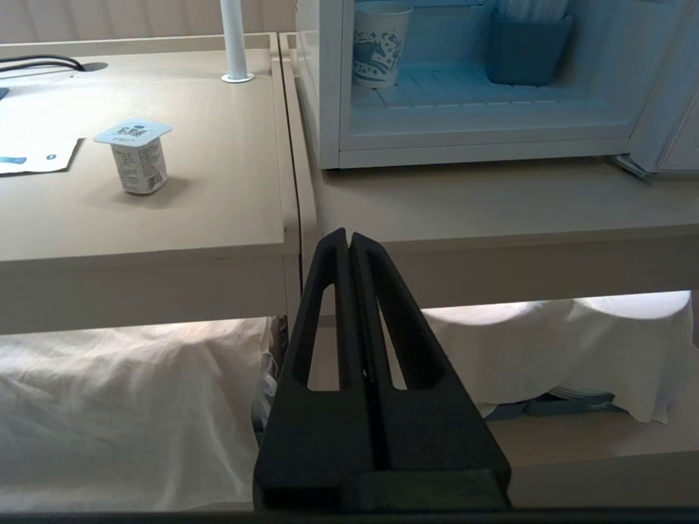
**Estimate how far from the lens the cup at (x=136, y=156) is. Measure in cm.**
47.3

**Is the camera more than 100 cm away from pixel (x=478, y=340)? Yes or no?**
no

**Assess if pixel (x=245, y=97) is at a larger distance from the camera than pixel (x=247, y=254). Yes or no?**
yes

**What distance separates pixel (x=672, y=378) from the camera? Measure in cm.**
85.1

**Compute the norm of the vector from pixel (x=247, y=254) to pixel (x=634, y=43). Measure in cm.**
47.1

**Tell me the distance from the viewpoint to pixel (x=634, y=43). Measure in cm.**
54.0

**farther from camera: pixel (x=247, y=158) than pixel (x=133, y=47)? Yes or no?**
no

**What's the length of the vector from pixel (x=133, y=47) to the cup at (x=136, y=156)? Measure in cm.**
59.3

